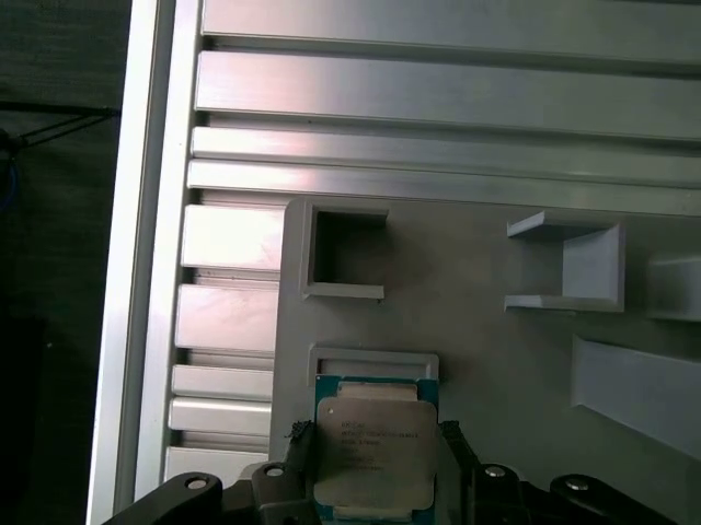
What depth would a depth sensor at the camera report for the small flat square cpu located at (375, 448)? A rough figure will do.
15 centimeters
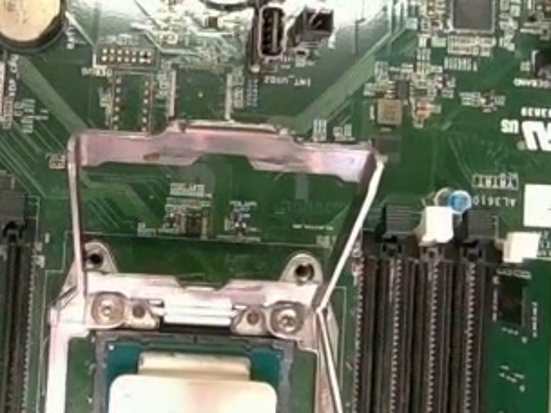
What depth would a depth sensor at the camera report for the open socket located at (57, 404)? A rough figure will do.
18 centimeters
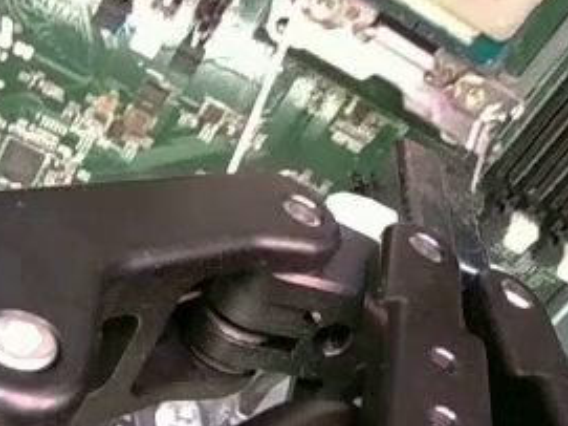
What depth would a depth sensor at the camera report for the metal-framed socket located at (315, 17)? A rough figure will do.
21 centimeters
